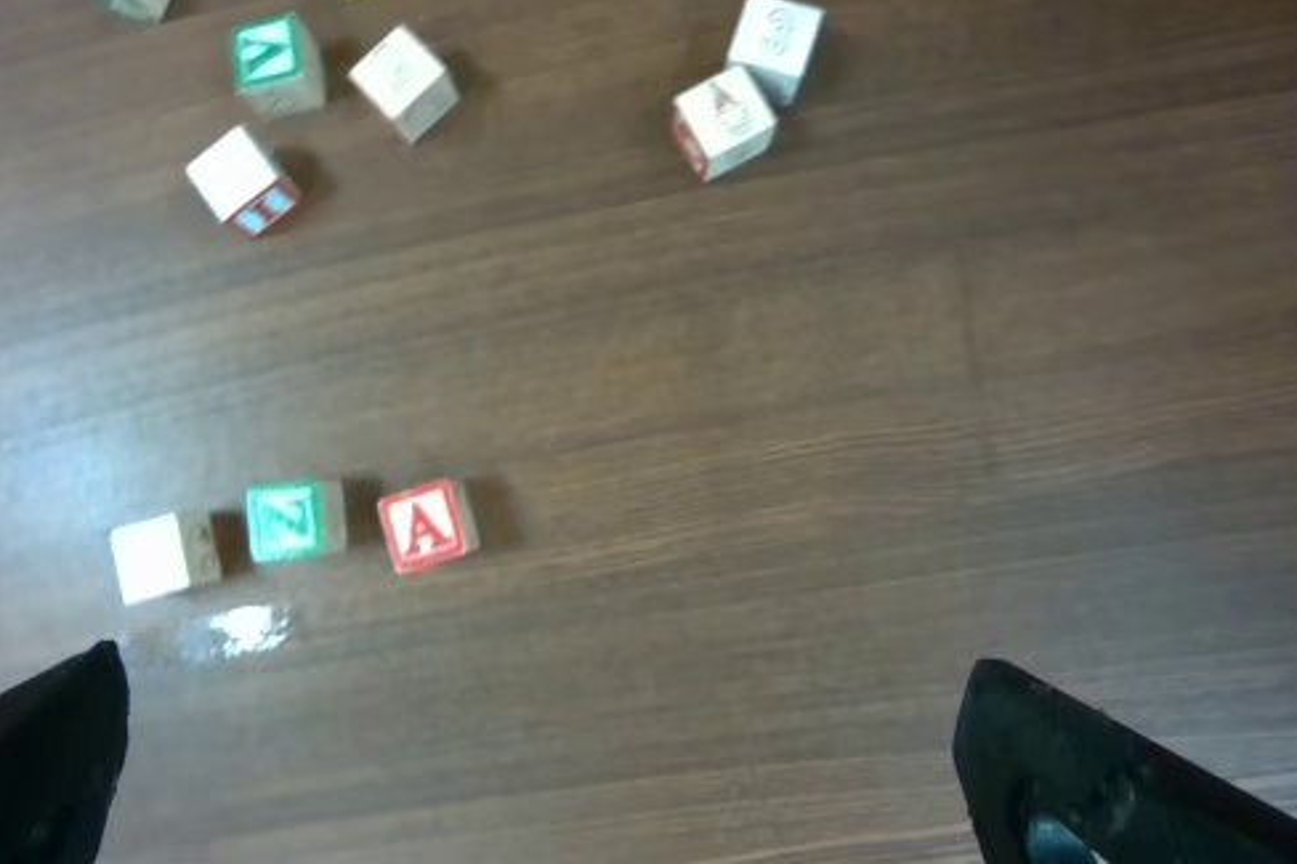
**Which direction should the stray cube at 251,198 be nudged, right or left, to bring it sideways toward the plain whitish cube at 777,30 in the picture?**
right

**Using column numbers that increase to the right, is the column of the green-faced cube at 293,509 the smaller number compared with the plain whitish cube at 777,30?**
yes

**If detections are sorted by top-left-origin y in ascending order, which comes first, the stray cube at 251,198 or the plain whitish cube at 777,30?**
the plain whitish cube

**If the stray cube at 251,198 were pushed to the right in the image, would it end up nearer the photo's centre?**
yes

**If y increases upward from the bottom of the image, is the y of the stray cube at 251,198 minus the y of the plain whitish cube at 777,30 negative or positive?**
negative

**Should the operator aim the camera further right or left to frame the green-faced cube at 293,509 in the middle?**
left

